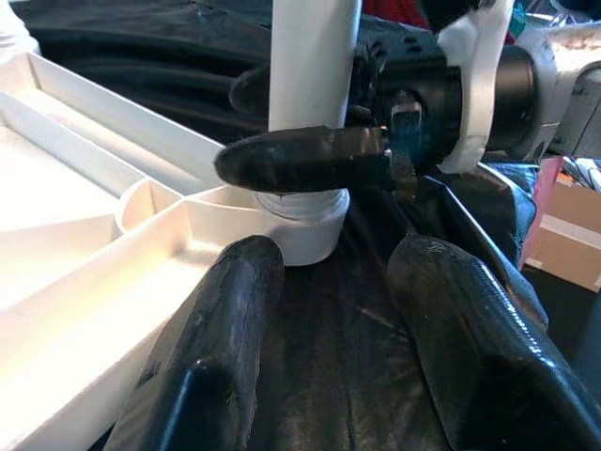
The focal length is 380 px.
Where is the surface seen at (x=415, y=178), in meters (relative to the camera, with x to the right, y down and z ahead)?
(0.042, -0.018, 0.145)

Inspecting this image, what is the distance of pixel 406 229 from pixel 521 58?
0.121 meters

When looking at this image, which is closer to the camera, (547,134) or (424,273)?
(424,273)

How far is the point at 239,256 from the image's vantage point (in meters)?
0.081

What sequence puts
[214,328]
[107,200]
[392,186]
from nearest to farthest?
[214,328] < [392,186] < [107,200]

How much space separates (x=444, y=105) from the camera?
0.148m

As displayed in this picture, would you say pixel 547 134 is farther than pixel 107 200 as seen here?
No

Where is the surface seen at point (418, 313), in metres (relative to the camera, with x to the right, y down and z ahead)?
(0.025, 0.019, 0.083)

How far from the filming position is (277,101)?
0.166 metres

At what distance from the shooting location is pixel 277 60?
15.6cm

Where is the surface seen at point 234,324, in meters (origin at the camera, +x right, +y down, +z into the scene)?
(-0.012, 0.016, 0.063)

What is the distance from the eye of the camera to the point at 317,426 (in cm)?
15.5

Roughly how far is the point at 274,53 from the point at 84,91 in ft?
0.581

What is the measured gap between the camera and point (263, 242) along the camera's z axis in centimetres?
9.5

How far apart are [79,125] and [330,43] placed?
0.204 metres

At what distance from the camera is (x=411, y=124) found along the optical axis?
0.504ft

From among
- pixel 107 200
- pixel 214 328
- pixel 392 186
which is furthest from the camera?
pixel 107 200

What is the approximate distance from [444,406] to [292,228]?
0.431 ft

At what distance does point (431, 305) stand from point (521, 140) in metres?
0.130

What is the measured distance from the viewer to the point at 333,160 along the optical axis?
0.141 meters

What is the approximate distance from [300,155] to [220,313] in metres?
0.088

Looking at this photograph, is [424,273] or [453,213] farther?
[453,213]

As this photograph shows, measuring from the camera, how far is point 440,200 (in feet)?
0.819
